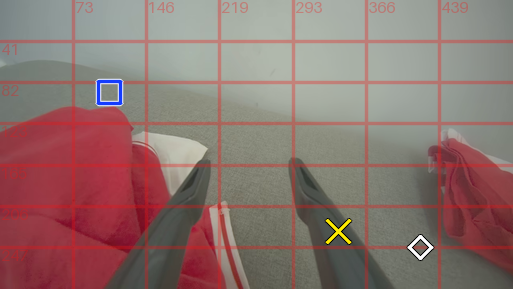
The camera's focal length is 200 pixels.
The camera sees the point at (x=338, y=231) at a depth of 6.8 centimeters.
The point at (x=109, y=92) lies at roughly 32.1 centimeters from the camera.
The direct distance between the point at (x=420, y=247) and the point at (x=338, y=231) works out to 18.2 centimeters.
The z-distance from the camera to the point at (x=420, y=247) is 18.1 centimeters.
